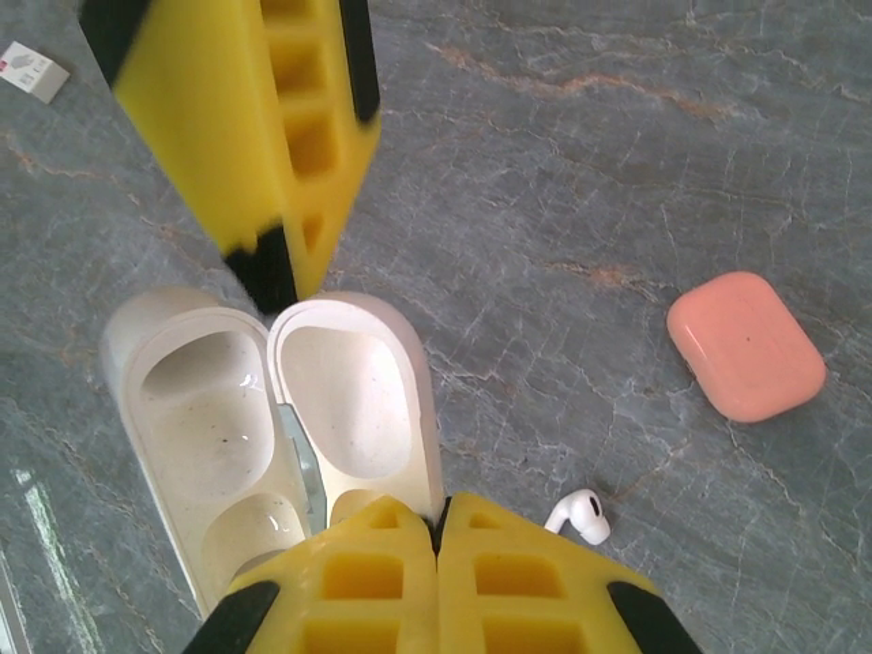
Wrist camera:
For the pink case, the width is 4 centimeters.
The photo places the pink case at a depth of 21 centimeters.
